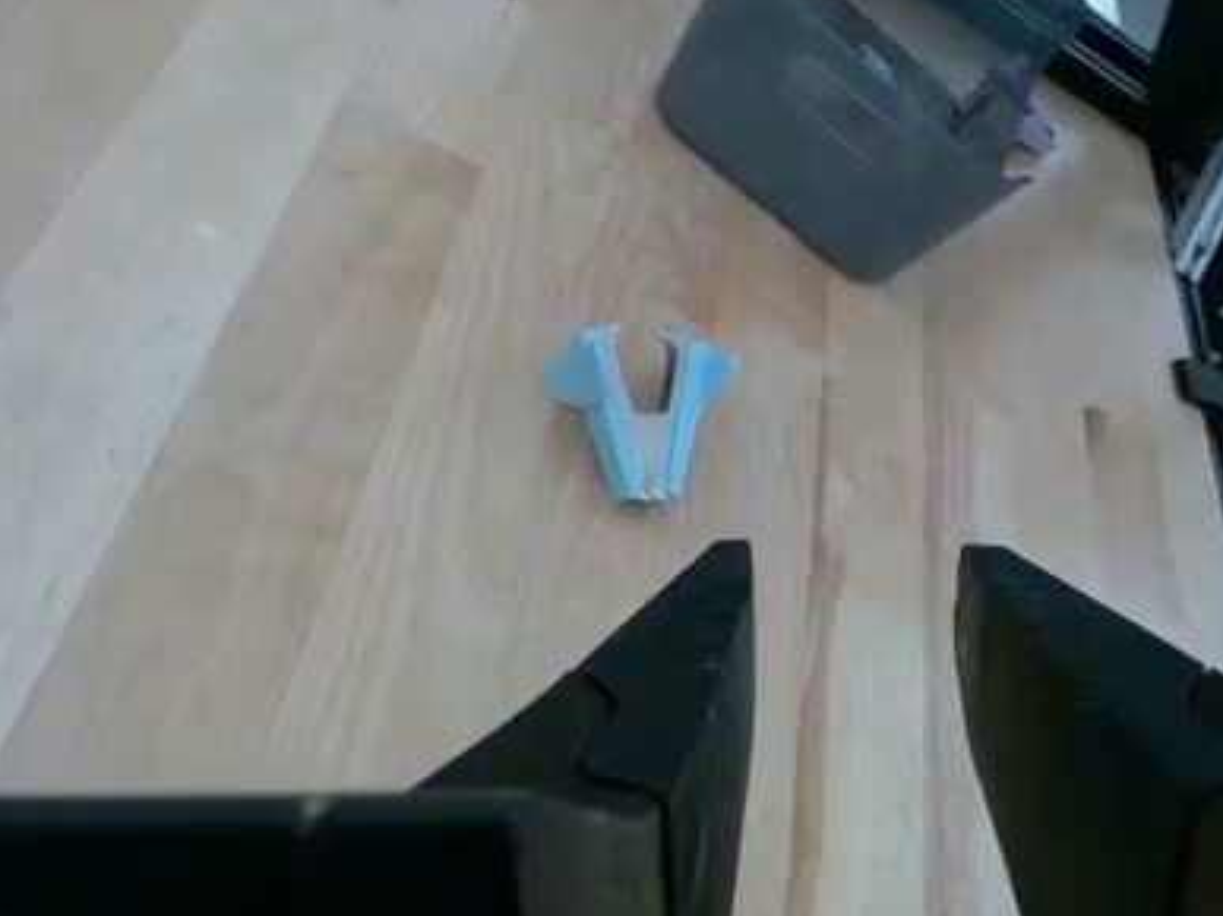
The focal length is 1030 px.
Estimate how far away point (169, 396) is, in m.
0.252
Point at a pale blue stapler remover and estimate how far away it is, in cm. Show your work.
Location: (643, 443)
Opposite edges: (547, 367), (696, 435)
Apparent span = sqrt((696 - 547)^2 + (435 - 367)^2) = 164 px
Physical span: about 5.0 cm
Distance = focal length * physical span / apparent span = 1030 * 5.0 / 164 = 31.4 cm
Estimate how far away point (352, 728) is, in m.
0.238
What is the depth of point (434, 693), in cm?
25.2
